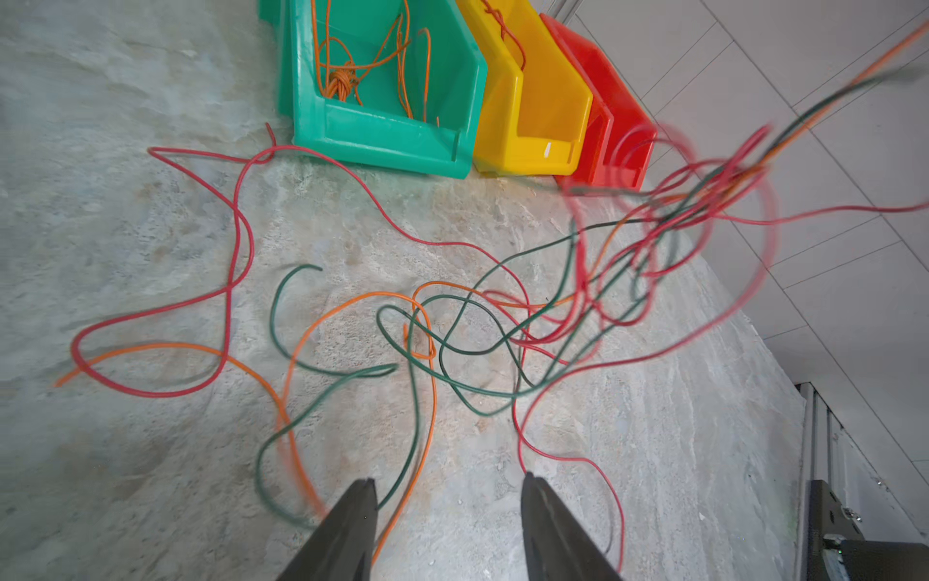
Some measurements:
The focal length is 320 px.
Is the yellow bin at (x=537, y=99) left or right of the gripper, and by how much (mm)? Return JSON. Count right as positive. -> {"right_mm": 89}
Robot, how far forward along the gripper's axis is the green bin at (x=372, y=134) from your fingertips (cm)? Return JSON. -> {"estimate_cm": 15.4}
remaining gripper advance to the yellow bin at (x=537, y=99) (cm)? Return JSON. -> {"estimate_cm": 32.5}
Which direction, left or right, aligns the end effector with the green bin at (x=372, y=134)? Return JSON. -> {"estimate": "left"}
